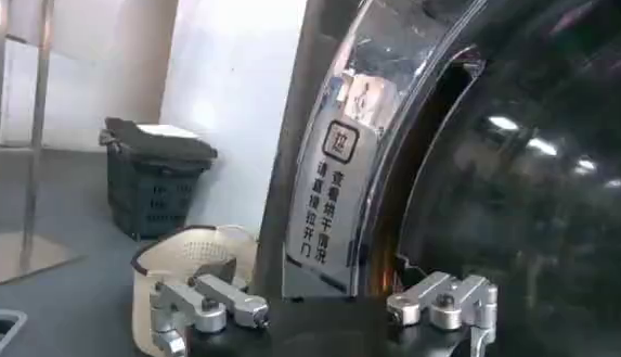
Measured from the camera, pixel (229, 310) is 0.139m away.
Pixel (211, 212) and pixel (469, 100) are 1.303m apart.
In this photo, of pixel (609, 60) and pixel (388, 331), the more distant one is pixel (609, 60).
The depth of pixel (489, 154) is 0.223m.
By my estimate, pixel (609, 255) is 0.215m from the camera.
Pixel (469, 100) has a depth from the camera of 0.219m.
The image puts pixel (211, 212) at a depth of 1.413m.
